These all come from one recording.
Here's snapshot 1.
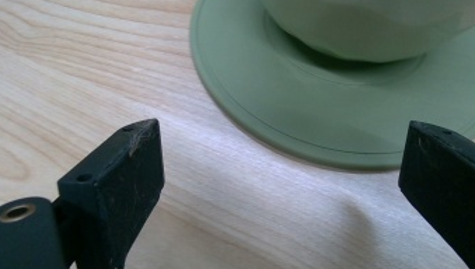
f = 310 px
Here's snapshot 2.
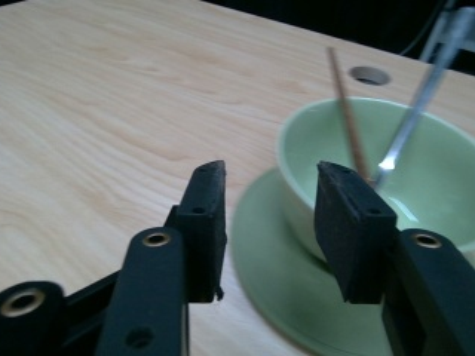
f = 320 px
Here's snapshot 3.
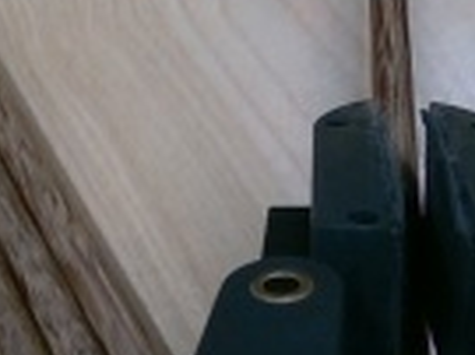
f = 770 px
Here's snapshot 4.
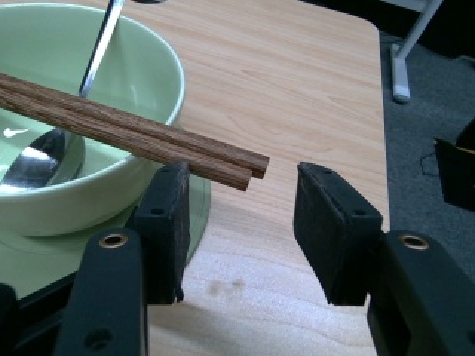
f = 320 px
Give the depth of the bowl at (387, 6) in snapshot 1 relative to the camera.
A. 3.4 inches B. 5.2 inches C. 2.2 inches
A. 3.4 inches
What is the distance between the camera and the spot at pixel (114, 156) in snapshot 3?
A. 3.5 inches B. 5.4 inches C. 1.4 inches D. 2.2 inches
B. 5.4 inches
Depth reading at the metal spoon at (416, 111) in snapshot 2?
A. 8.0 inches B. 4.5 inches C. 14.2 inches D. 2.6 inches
A. 8.0 inches
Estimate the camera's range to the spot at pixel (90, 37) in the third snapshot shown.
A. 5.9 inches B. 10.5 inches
A. 5.9 inches
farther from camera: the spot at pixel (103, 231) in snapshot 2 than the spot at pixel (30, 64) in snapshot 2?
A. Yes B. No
B. No
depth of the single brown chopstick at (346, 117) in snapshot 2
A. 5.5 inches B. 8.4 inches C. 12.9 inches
B. 8.4 inches
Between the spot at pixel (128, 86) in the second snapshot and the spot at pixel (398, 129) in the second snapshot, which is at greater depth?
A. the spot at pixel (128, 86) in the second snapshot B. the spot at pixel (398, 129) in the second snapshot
A. the spot at pixel (128, 86) in the second snapshot
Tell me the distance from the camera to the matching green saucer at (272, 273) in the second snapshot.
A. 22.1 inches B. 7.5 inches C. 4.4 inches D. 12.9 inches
B. 7.5 inches
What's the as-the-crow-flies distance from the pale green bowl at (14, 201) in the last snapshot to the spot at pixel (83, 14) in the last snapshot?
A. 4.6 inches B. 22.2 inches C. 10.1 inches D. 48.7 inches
A. 4.6 inches
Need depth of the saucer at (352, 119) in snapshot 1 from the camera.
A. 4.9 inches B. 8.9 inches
A. 4.9 inches
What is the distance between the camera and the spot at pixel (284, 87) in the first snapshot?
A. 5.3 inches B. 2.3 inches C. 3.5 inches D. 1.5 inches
A. 5.3 inches
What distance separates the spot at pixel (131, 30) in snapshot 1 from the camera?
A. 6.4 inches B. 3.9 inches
A. 6.4 inches
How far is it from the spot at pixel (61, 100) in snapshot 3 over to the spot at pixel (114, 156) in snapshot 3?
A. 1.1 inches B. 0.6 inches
B. 0.6 inches
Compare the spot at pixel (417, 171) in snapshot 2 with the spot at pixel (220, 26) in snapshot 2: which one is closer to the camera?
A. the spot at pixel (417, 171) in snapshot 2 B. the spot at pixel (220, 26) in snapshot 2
A. the spot at pixel (417, 171) in snapshot 2
